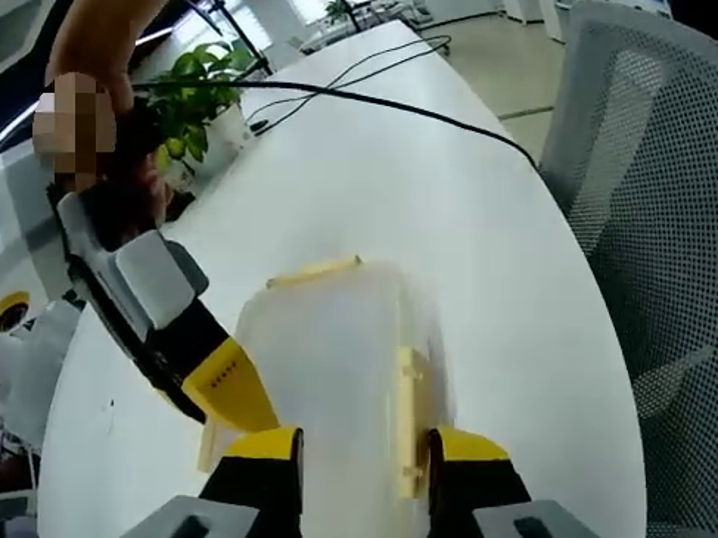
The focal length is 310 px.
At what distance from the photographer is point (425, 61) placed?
22.35 inches

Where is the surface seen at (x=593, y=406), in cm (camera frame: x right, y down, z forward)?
(13.3, 7.6, 12.7)

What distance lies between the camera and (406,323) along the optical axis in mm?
217

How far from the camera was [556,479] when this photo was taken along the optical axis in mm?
113

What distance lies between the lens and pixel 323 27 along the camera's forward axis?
9.245 ft

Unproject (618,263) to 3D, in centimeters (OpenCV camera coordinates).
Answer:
(23.6, -1.0, 21.2)

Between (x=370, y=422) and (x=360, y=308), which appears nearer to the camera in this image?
(x=370, y=422)

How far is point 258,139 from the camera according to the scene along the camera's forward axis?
66.8 centimetres

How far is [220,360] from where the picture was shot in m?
0.102

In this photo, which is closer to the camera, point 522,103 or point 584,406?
point 584,406

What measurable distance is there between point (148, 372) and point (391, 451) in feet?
0.489

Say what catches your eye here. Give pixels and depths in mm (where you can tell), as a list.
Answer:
- white table [387,187]: 324 mm
- grey mesh chair [696,215]
- clear plastic container [335,394]
- potted plant [187,106]: 527 mm
- black cable [387,102]

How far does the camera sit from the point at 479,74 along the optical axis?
7.343 ft

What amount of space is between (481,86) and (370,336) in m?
2.608

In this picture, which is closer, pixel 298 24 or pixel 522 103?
pixel 522 103

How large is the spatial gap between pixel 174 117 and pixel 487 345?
0.695 meters

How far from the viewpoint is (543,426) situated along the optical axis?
0.135 m

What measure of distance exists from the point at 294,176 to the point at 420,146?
0.632 feet
